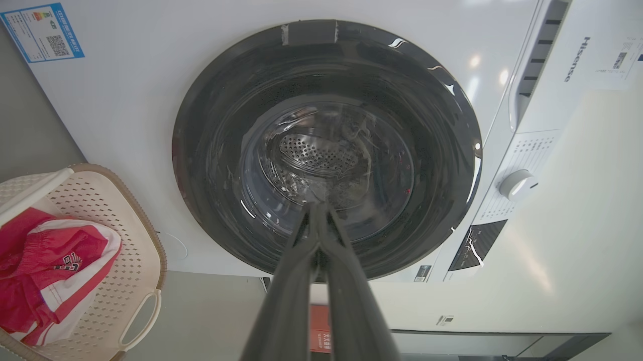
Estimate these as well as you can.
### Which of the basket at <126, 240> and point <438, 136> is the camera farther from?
The farther one is the basket at <126, 240>.

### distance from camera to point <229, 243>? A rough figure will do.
I'd estimate 512mm.

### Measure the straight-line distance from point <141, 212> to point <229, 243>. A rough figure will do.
roughly 179mm

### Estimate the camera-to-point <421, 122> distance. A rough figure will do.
Estimated at 363mm.

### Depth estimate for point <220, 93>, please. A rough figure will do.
333mm, roughly.

